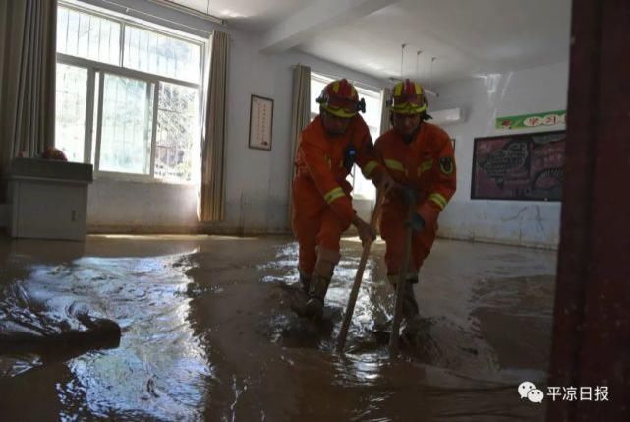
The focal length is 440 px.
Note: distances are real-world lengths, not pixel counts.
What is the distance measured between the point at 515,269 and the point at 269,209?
419cm

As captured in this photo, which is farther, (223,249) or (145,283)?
(223,249)

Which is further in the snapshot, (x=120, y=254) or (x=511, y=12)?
(x=511, y=12)

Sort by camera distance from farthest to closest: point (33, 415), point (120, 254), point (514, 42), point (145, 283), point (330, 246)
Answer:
point (514, 42) → point (120, 254) → point (145, 283) → point (330, 246) → point (33, 415)

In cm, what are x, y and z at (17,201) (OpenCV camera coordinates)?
(-275, -9, 409)

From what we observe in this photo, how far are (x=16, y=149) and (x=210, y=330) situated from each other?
452cm

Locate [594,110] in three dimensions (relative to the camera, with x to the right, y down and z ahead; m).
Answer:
(0.38, -0.14, 0.60)

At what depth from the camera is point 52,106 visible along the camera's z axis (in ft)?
17.0

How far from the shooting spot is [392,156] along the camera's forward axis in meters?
2.23

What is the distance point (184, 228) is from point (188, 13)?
10.2 feet

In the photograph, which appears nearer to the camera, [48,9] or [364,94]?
[48,9]

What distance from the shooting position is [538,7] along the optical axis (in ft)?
18.8

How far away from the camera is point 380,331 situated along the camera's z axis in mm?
1875

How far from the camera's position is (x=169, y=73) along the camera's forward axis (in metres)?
6.46

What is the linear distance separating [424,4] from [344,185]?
4.53 metres

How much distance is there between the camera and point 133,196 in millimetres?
6129

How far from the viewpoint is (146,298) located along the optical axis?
2146 mm

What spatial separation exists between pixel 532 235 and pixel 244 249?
5574 mm

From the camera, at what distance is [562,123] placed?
758cm

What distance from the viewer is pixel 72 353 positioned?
135 centimetres

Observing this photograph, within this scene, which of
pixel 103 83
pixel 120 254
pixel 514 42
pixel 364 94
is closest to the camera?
pixel 120 254

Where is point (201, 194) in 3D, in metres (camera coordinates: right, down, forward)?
(-1.66, -0.25, 6.52)

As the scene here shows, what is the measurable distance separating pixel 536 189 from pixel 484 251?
7.35ft
